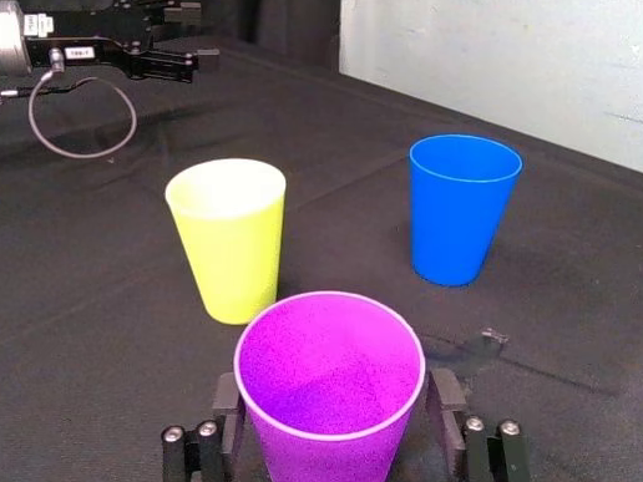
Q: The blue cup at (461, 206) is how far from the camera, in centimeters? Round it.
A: I'd estimate 27 centimeters.
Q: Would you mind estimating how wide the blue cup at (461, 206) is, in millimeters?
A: About 54 millimeters.
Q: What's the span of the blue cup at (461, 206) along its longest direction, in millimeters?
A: Roughly 96 millimeters.
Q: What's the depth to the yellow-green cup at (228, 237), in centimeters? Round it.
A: Its depth is about 24 centimeters.
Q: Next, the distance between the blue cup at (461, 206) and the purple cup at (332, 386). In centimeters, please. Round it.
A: I'd say 13 centimeters.
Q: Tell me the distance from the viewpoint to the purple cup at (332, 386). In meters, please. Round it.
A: The purple cup at (332, 386) sits about 0.21 meters away.
